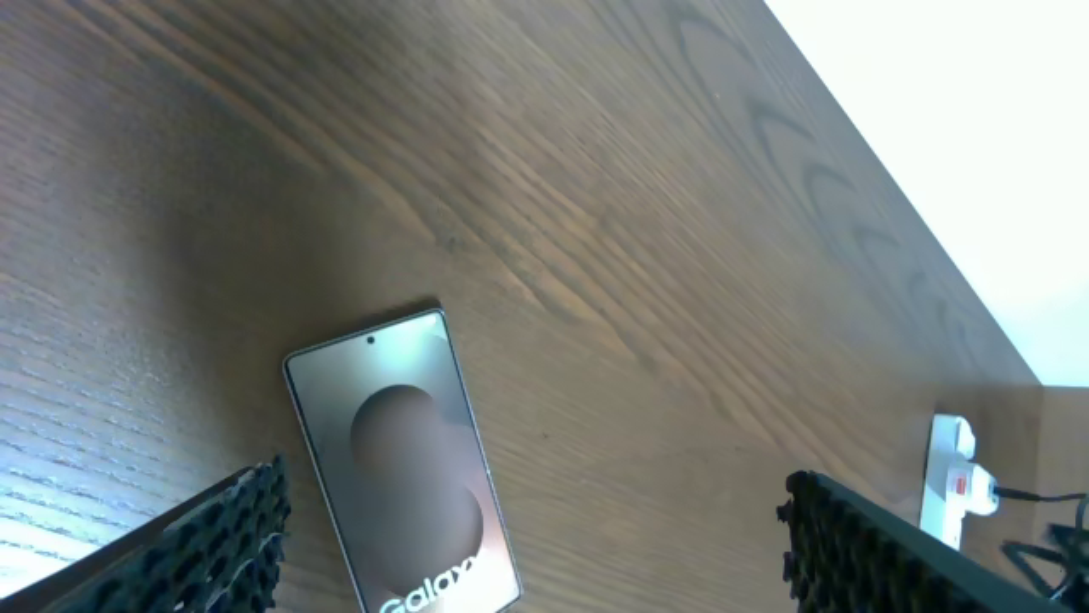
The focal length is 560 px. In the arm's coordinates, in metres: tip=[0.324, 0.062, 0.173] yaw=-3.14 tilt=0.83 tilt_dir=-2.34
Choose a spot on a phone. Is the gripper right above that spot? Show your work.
Phone: at (376, 383)
Spot straight below the gripper: (295, 417)
Gap right in the picture ≈ 0.034 m
Gap up in the picture ≈ 0.014 m
Picture right, in the arm's axes = (cos(yaw), sin(yaw)) = (cos(-3.14), sin(-3.14)) = (-1.000, -0.002)
Picture up, in the arm's axes = (-sin(yaw), cos(yaw)) = (0.002, -1.000)
Move = gap right × picture right + gap up × picture up = 0.034 × (-1.000, -0.002) + 0.014 × (0.002, -1.000) = (-0.034, -0.014) m
Target = tip + move = (0.324, 0.062) + (-0.034, -0.014) = (0.290, 0.048) m
Distance to move = √((-0.034)² + (-0.014)²) = 0.037 m
Lined up (within 0.02 m)? 0.037 ≥ 0.02, so no
